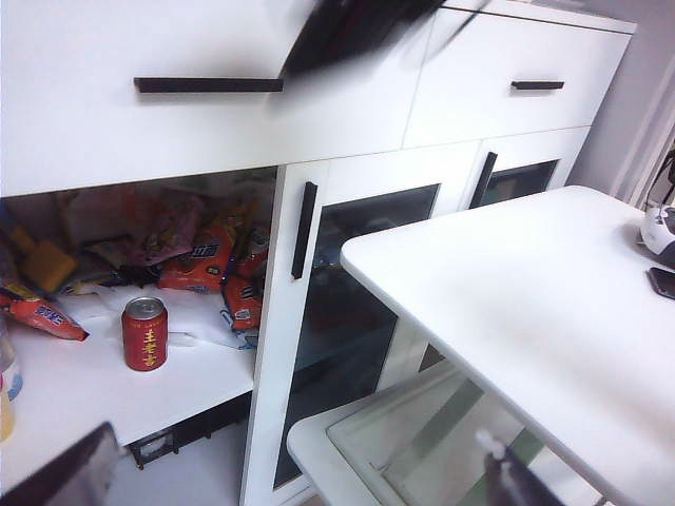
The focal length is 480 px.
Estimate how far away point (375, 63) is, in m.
0.585
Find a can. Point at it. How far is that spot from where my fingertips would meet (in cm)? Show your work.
Where the fingertips would meet: at (299, 446), depth ≈ 9.5 cm
Can: at (145, 333), depth ≈ 73.8 cm
Forward = object depth - fingertip depth = 73.8 - 9.5 = 64.3 cm
Right of the fingertips ≈ -30.0 cm
Down from the fingertips ≈ 8.4 cm
Distance = √(forward² + right² + down²) = √(64.3² + (-30.0)² + 8.4²) = 71.4 cm
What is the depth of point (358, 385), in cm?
100.8
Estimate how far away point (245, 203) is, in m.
1.006
